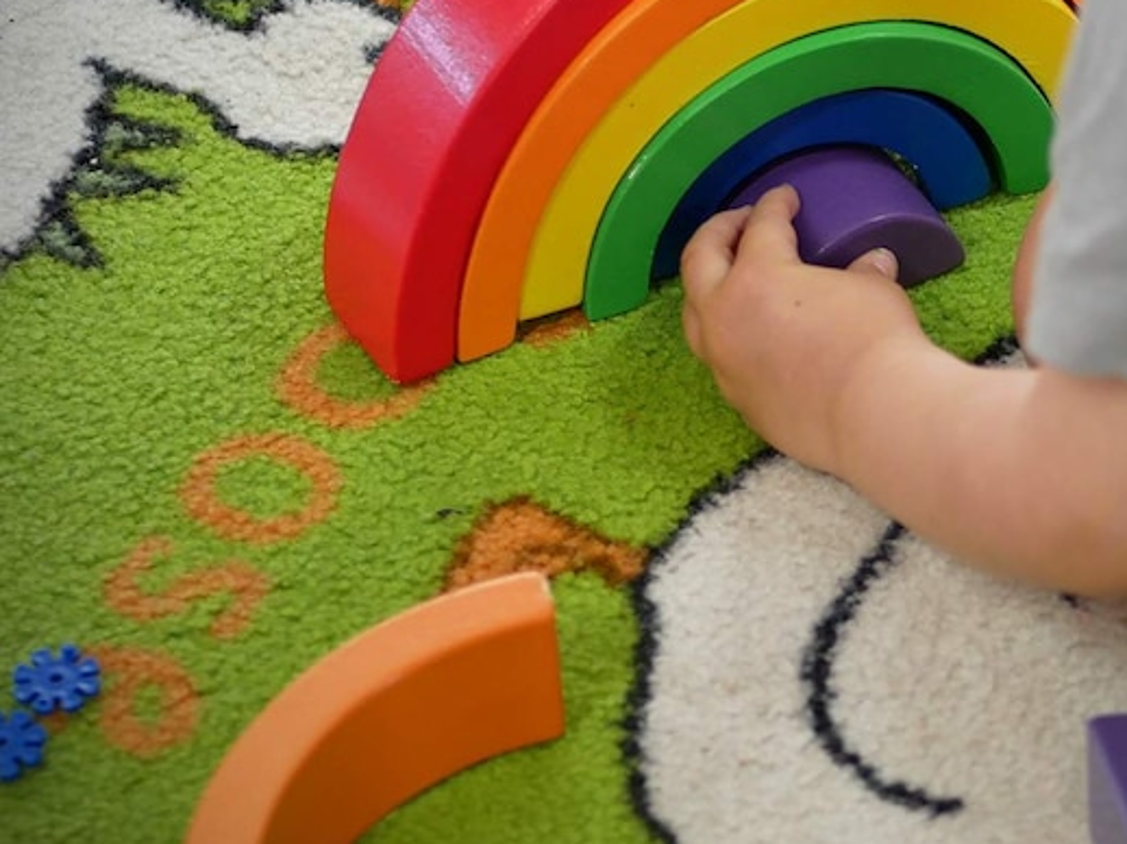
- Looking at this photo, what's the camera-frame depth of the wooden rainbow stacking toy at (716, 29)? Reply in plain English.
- Measured from the camera, the wooden rainbow stacking toy at (716, 29) is 969 mm away.
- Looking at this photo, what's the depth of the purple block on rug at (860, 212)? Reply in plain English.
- Measured from the camera, the purple block on rug at (860, 212) is 1005 mm away.
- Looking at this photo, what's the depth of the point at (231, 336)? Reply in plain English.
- Measured from the camera, the point at (231, 336) is 1020 mm away.
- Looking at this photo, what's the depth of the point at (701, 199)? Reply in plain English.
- Measured from the camera, the point at (701, 199) is 1025 mm away.
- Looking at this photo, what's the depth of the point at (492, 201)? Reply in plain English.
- Measured from the camera, the point at (492, 201) is 971 mm away.
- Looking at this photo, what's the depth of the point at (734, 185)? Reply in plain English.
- Measured from the camera, the point at (734, 185) is 1025 mm away.
